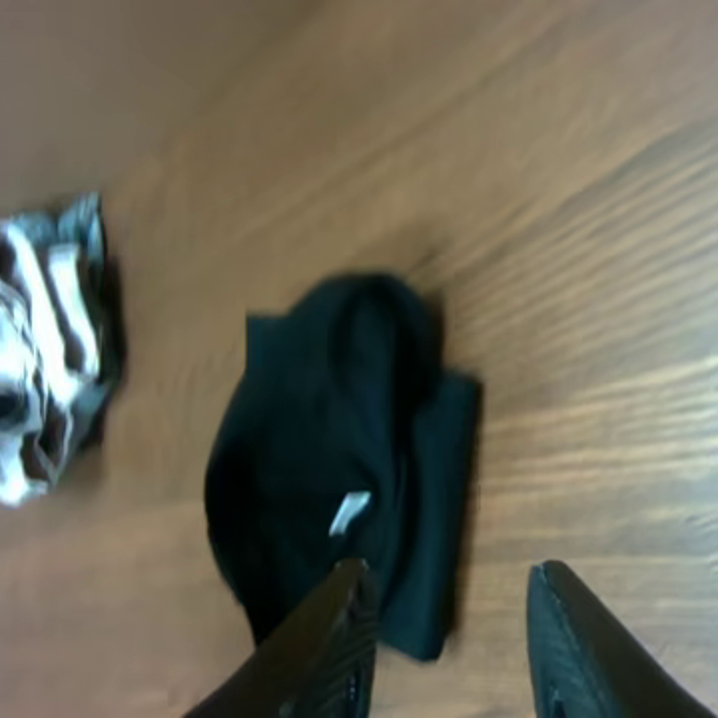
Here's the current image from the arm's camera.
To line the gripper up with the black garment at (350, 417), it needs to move 61 mm to the left.
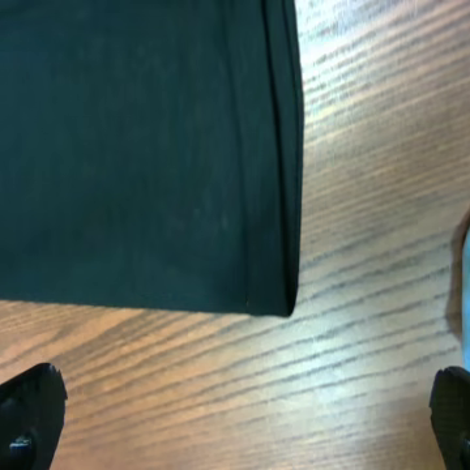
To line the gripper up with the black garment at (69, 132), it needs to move 89 mm to the left.
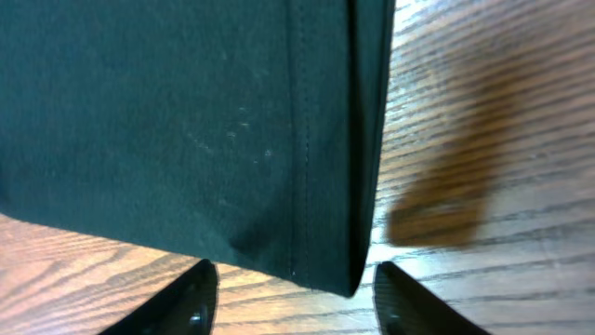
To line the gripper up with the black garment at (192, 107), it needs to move 36 mm to the left.
